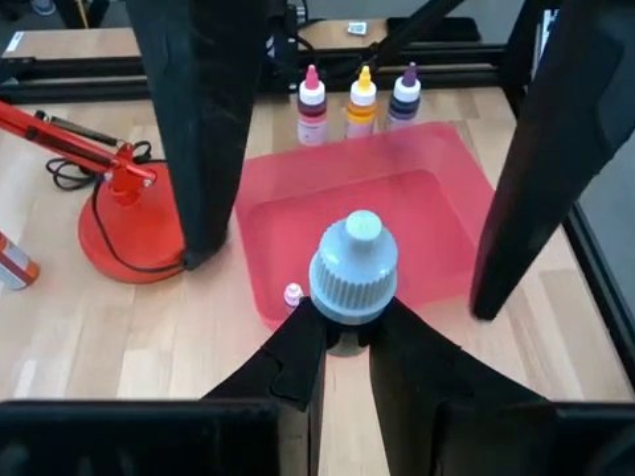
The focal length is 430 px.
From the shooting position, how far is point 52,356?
400mm

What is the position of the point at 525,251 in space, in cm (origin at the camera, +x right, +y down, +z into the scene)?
(3.9, 0.3, 8.0)

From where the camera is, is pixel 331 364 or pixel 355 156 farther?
pixel 355 156

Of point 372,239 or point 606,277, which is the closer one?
point 372,239

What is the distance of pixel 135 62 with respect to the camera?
0.61 meters

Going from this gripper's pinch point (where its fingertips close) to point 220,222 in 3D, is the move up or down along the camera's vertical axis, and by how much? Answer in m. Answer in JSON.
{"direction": "up", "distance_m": 0.024}

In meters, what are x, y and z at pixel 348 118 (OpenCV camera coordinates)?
(0.035, -0.137, 0.490)

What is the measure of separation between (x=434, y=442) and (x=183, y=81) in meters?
0.08

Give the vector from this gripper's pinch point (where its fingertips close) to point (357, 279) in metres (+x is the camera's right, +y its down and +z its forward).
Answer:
(-0.001, -0.013, -0.031)

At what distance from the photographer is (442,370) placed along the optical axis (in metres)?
0.07

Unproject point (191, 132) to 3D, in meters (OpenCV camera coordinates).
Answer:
(-0.027, -0.023, 0.091)

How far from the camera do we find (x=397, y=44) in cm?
54.7

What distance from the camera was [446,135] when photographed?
0.48 meters

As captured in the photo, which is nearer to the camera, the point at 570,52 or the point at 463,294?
the point at 570,52

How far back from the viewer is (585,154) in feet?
0.24

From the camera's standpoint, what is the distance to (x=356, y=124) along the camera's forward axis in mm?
490

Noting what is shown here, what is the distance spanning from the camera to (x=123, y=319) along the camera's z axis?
421mm

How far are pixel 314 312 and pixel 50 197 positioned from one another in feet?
1.71

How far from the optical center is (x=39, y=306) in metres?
0.43

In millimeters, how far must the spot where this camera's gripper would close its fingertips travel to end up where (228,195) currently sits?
43

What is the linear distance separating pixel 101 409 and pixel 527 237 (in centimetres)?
7.3

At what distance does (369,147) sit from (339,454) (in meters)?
0.31

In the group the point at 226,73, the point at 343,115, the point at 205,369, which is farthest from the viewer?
the point at 343,115

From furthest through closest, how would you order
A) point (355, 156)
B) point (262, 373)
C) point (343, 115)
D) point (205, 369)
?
point (343, 115) → point (355, 156) → point (205, 369) → point (262, 373)

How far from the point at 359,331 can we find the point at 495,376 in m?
0.03

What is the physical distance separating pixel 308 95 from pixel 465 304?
0.901 feet

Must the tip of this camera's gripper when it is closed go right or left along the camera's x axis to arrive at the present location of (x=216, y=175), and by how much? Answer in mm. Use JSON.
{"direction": "left", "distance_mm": 31}
